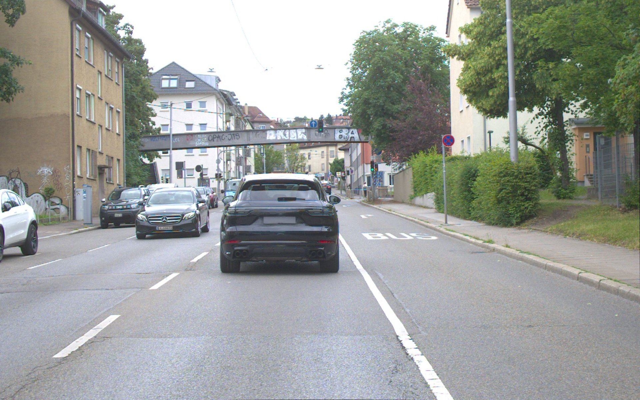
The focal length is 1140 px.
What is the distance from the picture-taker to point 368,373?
359 inches

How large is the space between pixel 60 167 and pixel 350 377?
147ft

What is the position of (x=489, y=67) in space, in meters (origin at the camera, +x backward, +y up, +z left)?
(-42.68, 4.78, -6.42)

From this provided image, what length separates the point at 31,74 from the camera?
171ft

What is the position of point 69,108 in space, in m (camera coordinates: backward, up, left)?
(-52.00, 3.95, 11.32)

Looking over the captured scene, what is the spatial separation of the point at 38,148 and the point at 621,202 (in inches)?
1140

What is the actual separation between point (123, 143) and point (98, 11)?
7483 mm

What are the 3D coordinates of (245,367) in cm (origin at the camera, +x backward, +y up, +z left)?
(-938, -140, 59)

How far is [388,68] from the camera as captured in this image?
248ft

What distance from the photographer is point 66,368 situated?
9525 mm

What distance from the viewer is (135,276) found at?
18953 millimetres

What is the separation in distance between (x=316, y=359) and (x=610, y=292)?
22.1 feet

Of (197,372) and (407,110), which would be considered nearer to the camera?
(197,372)

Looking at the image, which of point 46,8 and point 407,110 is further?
point 407,110

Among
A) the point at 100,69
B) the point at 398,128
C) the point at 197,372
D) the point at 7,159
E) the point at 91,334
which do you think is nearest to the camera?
the point at 197,372

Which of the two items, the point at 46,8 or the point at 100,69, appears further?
the point at 100,69

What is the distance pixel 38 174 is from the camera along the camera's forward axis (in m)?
52.0

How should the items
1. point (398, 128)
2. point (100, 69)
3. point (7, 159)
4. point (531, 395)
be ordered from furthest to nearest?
point (398, 128), point (100, 69), point (7, 159), point (531, 395)

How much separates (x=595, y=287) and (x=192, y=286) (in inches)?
226

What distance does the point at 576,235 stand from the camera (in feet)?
88.0

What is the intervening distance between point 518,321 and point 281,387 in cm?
454

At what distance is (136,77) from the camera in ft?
234

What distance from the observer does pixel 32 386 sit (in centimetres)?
871
